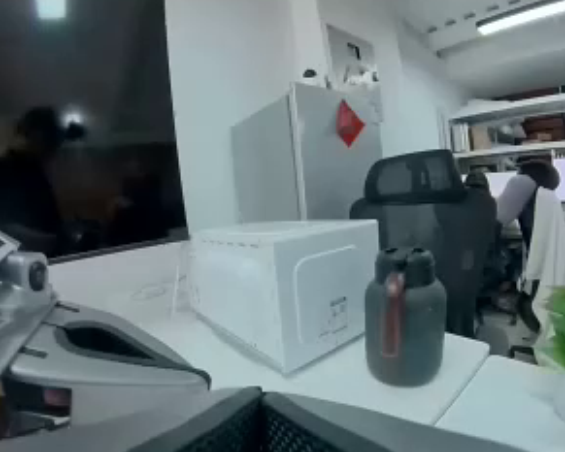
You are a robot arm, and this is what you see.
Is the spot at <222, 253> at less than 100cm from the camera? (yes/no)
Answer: yes
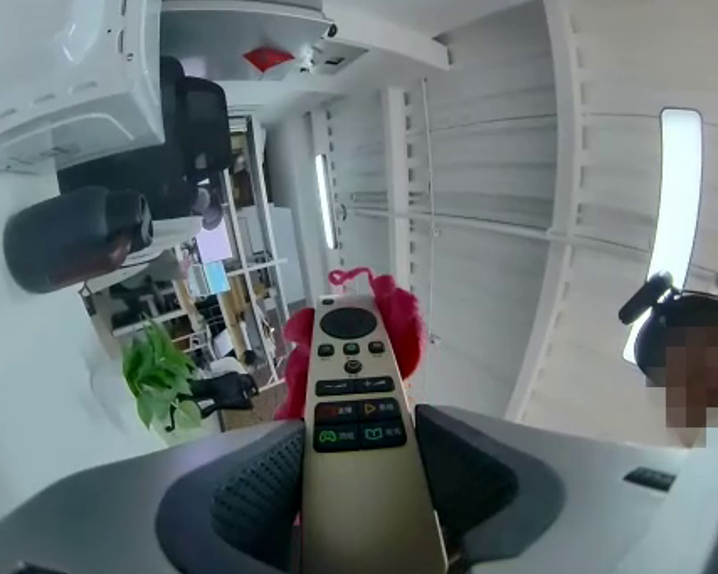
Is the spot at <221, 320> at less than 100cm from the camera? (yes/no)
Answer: no
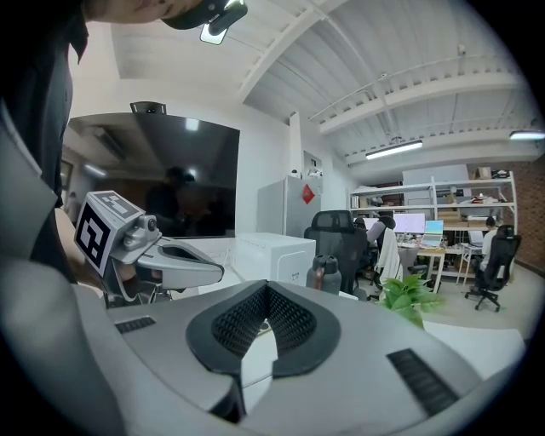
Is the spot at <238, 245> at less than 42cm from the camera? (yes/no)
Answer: no
